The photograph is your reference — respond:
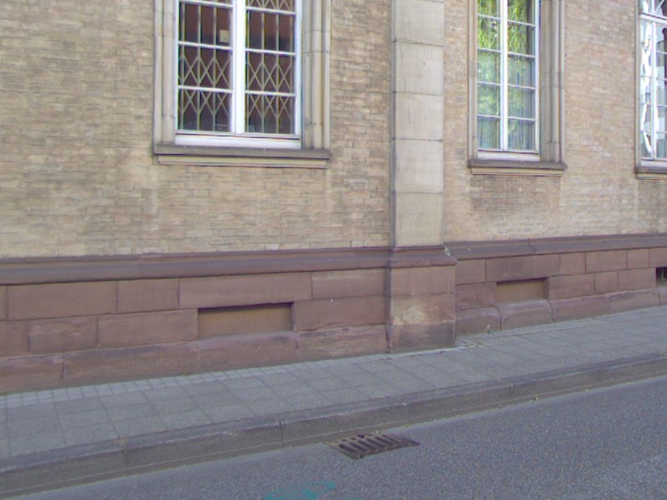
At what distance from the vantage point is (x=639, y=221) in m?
9.48

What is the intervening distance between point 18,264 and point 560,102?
606 cm

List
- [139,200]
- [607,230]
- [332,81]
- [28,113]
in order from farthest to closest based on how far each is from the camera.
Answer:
[607,230], [332,81], [139,200], [28,113]

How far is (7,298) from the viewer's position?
18.5ft

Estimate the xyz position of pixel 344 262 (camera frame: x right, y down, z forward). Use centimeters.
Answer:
(11, 11, 671)

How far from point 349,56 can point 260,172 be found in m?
1.35

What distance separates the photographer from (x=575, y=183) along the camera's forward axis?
8738 millimetres

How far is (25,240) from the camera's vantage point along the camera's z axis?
571cm

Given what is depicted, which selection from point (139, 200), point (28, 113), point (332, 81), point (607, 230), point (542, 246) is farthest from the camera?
point (607, 230)

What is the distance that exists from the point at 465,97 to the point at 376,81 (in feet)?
4.36

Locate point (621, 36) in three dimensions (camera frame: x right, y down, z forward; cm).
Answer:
(377, -267, 907)

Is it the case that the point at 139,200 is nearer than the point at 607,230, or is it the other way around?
the point at 139,200

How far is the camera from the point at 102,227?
19.6 feet

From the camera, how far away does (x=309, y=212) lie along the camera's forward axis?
6657mm

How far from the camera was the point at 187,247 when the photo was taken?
6.20 metres

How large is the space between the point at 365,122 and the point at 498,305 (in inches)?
103

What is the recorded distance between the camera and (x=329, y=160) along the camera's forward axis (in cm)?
670

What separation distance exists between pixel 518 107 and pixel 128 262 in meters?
5.00

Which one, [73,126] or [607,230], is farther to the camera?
[607,230]

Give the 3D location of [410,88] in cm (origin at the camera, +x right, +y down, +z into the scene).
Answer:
(75, -149, 688)

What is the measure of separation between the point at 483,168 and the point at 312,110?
2272 millimetres

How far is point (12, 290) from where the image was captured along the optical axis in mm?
5723

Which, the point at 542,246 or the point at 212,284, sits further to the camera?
the point at 542,246
